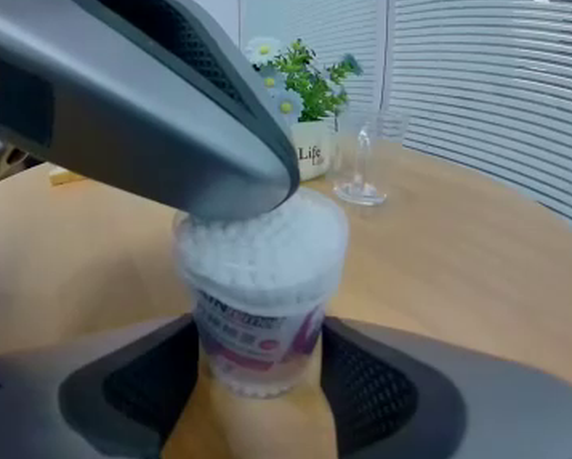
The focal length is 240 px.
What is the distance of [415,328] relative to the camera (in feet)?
0.450

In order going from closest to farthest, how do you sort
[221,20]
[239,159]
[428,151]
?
[239,159], [428,151], [221,20]

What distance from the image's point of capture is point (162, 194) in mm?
57

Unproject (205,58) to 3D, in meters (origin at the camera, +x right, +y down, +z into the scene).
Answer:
(-0.026, -0.057, 0.066)

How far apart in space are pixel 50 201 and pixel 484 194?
2.097 ft

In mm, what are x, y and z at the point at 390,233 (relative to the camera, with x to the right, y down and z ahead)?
(101, 5, 228)

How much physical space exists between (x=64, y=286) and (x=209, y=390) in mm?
131

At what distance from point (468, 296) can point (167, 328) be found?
0.638ft

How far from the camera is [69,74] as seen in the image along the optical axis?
1.13 inches

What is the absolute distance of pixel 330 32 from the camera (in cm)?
72.6

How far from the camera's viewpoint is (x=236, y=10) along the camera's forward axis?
1159 millimetres

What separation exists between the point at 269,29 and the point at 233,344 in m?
1.392

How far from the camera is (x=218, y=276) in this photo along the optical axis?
64 mm

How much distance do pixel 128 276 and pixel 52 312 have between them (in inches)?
2.31

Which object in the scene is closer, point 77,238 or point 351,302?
point 351,302

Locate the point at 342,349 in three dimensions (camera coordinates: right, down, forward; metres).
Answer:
(0.020, 0.041, 0.080)

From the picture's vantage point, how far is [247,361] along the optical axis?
0.080m

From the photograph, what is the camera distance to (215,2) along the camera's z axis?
110.4 centimetres

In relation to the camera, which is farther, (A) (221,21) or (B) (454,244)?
(A) (221,21)

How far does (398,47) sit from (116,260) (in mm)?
829

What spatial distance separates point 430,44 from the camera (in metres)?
0.490

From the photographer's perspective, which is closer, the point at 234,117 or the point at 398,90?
the point at 234,117

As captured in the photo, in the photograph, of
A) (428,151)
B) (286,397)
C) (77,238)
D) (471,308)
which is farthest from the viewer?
(428,151)
